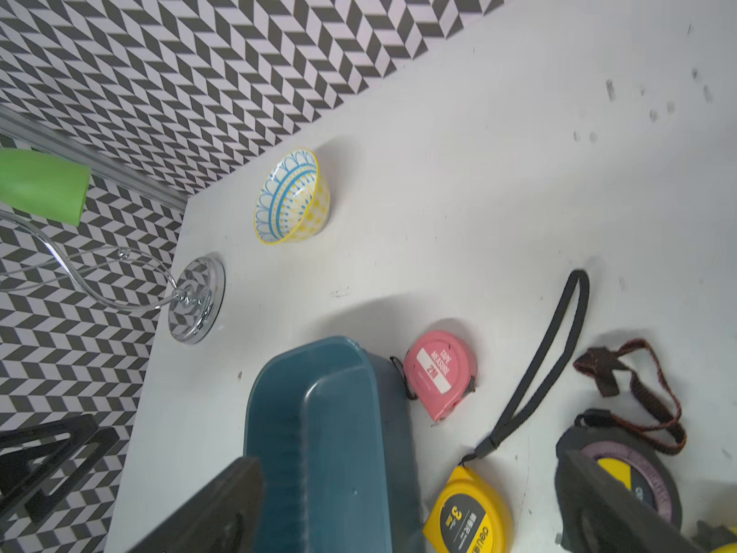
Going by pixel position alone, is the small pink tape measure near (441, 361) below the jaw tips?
No

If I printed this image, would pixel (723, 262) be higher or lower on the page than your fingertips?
Higher

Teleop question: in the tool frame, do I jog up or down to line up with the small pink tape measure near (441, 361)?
Down

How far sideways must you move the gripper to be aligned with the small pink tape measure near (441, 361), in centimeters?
Right: 4.2 centimeters

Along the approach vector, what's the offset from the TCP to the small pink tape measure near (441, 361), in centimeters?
Approximately 14.0 centimeters

